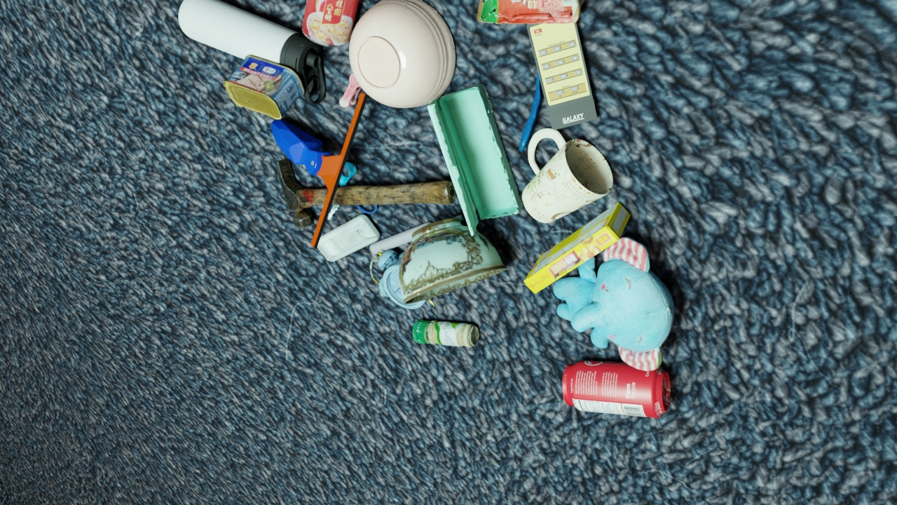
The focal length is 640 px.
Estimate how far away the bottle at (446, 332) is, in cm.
106.7
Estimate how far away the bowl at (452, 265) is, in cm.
93.4
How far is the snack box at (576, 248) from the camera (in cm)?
86.1
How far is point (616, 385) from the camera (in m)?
0.90
